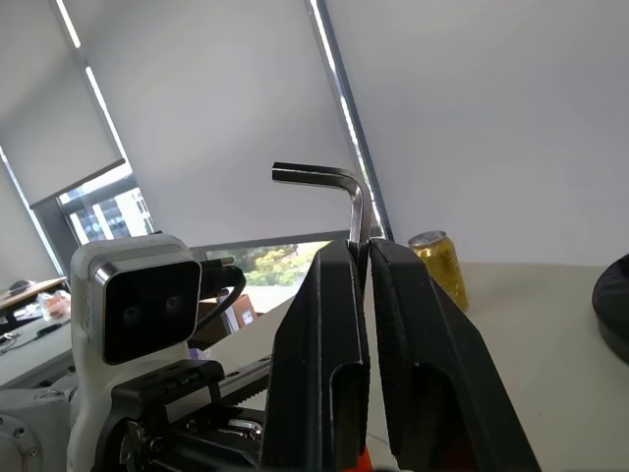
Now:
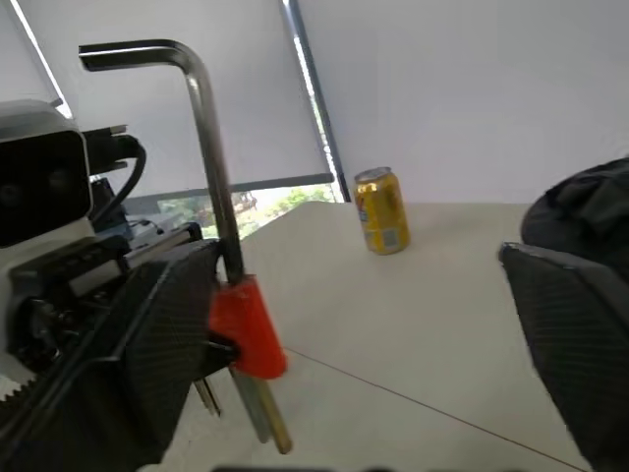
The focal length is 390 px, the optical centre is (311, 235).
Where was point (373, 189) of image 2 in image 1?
[428, 254]
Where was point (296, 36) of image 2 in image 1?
[342, 96]
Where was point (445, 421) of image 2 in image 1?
out of view
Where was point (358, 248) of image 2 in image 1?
hidden
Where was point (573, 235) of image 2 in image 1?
out of view
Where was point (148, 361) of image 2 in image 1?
on the gripper
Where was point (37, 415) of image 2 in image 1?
on the gripper
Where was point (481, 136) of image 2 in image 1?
[536, 190]
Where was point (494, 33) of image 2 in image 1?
[546, 90]
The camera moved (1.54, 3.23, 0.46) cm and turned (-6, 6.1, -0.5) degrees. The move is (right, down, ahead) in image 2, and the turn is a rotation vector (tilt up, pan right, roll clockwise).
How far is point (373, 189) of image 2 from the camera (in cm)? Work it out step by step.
Match in image 1: (428, 254)
Lens distortion: small
Without the rotation = (428, 254) rotated by (6, -6.1, 0.5) degrees = (384, 214)
Shift in y = 214 - 189 = 25 px
Pixels from centre = 214 - 235 = -21 px
Depth = (focal length * move down - pixels from centre * move ahead) / shift = (390 * 3.23 - (-21) * 0.46) / 25 = (1259.7 - (-9.66)) / 25 = 1269.36 / 25 = 50.8 cm
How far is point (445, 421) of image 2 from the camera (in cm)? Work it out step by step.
Match in image 1: out of view, so can't triangulate
Depth by eye ~ 27.3 cm
